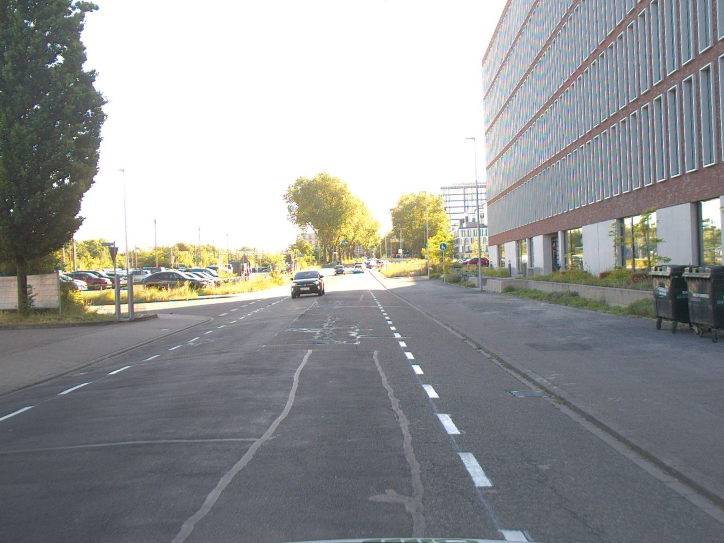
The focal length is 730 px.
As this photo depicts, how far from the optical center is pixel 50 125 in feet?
84.7

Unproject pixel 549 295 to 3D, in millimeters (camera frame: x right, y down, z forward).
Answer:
(7465, 907, 28901)

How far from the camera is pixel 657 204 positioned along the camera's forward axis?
27.1 meters

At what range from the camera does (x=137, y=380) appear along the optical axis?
10.9 meters

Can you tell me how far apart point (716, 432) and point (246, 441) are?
4.23 meters

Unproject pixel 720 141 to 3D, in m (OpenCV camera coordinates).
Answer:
(10.78, -3.71, 21.66)

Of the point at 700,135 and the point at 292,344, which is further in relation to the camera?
the point at 700,135

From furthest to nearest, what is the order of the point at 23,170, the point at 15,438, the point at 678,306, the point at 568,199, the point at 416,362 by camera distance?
the point at 568,199 → the point at 23,170 → the point at 678,306 → the point at 416,362 → the point at 15,438

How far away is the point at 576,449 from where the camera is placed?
20.6 ft

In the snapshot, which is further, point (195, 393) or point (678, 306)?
point (678, 306)

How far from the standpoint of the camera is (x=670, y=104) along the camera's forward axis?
25.2 m

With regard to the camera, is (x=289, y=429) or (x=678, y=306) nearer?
(x=289, y=429)

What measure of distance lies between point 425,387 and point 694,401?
10.3 ft

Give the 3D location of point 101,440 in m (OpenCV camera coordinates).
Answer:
(-2.45, 1.51, 6.93)

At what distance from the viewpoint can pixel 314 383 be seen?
9.44m

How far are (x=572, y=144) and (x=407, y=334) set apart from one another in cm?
2640

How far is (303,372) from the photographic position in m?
10.4

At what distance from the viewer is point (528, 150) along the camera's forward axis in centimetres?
5167

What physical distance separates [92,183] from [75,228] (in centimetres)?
182

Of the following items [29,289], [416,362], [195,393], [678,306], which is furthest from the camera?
[29,289]

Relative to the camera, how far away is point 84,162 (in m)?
26.5

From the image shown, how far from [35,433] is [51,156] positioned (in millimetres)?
20360

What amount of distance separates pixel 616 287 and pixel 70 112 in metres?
19.4
